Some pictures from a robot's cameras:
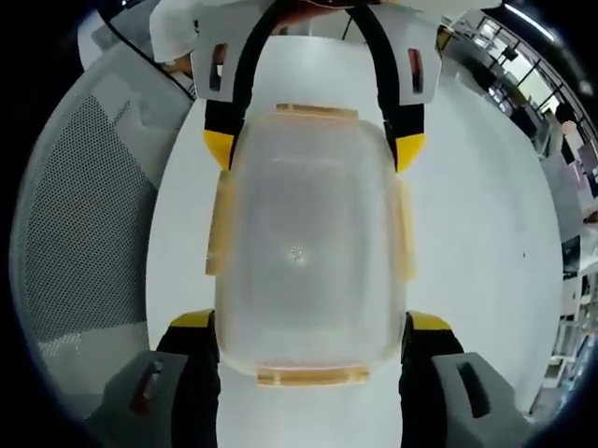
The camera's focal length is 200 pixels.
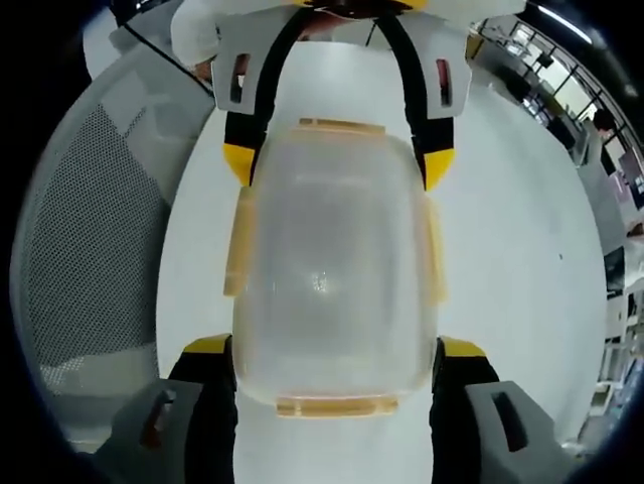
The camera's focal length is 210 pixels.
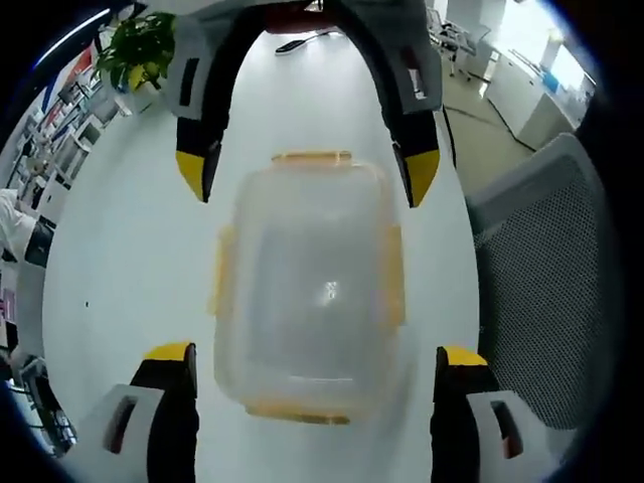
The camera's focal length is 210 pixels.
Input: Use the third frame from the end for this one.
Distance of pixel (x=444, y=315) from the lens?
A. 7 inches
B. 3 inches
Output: A
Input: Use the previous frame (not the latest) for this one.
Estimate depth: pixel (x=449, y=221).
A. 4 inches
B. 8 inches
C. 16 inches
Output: B
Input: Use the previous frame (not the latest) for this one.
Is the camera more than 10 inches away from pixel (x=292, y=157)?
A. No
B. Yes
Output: A
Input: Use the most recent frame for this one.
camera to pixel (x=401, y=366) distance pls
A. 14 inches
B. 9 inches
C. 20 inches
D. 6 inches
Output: D
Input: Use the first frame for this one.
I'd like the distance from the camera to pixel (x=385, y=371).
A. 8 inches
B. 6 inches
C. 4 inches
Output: B
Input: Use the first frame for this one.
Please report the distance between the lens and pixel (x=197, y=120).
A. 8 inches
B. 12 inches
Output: A
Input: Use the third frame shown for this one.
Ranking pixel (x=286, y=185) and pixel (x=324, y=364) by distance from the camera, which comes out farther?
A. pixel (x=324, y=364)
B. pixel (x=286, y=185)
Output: B
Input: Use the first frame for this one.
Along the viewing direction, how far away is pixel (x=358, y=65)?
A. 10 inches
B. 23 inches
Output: A
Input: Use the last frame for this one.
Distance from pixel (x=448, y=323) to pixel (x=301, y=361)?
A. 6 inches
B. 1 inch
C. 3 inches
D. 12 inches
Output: A
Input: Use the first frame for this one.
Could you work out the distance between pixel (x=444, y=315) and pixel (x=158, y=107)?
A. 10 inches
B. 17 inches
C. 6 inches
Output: B
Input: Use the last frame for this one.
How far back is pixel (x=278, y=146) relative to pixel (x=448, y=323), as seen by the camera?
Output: 3 inches
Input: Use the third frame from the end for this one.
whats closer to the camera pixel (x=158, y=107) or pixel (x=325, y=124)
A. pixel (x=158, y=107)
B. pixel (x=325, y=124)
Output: B
